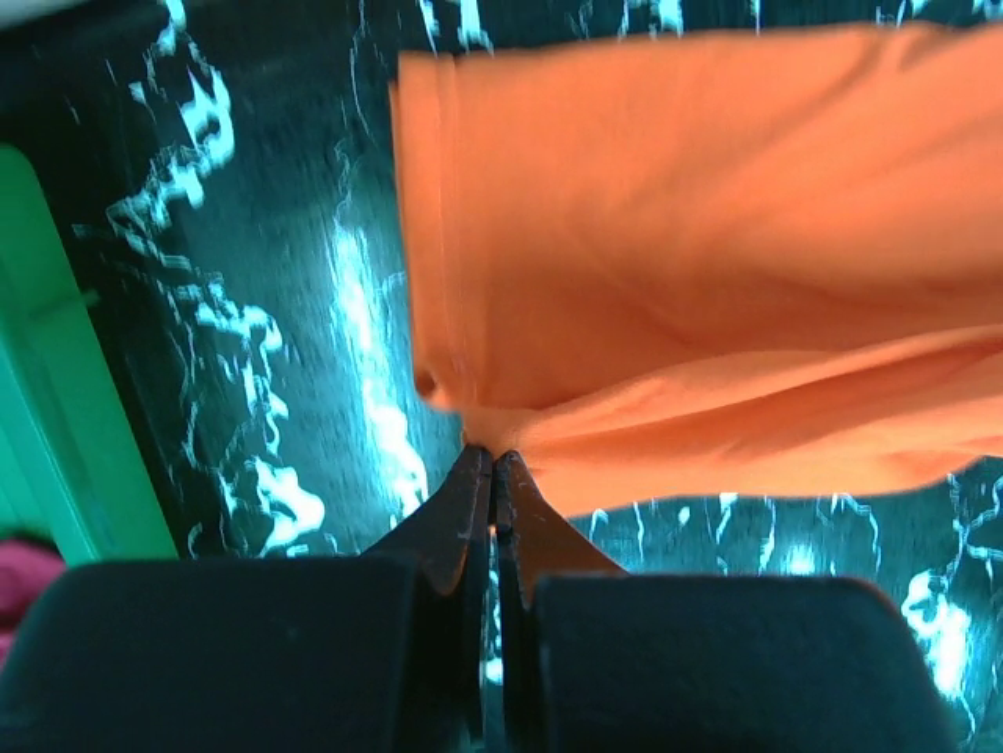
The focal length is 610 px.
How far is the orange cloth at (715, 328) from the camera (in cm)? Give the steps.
Real size ~ 16.5 cm
Edges: (695, 37), (727, 489)
Apparent size = sqrt((727 - 695)**2 + (489 - 37)**2) = 453 px
Depth = focal length * real size / apparent size = 610 * 16.5 / 453 = 22.2 cm
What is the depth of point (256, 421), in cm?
24.2
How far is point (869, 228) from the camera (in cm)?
22.5
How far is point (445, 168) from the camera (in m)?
0.205
